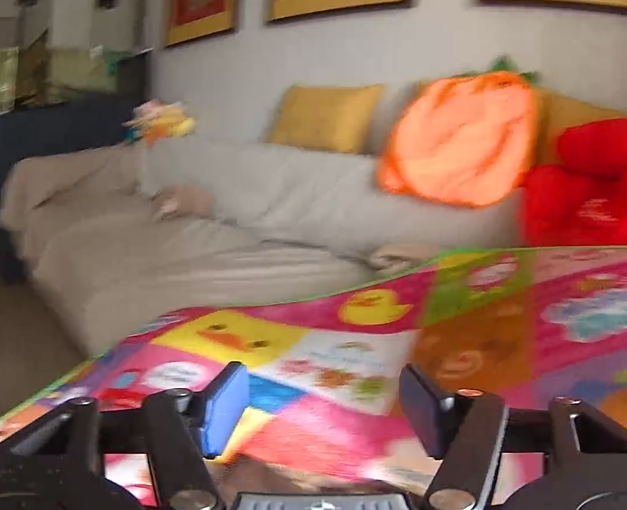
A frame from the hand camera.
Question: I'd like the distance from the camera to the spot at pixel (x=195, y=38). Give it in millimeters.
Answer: approximately 1947 mm

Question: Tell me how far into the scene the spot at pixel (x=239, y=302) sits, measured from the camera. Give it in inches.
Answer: approximately 35 in

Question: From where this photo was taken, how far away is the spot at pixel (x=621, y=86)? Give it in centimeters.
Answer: approximately 84 cm

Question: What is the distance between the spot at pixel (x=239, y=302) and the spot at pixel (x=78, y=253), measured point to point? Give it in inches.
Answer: approximately 27 in

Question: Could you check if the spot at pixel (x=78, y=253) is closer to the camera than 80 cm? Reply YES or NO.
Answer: NO

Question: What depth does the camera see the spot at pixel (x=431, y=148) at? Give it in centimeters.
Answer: approximately 103 cm

